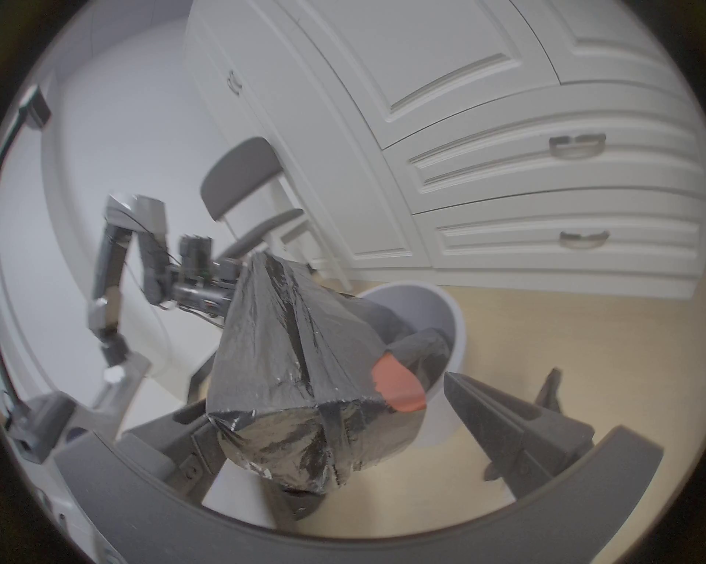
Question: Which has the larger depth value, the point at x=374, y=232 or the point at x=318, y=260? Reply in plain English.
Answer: The farther one is the point at x=318, y=260.

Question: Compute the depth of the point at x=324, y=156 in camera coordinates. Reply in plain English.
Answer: It's about 0.523 meters away.

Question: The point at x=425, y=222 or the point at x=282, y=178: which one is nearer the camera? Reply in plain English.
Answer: Pretty sure it's the point at x=425, y=222.

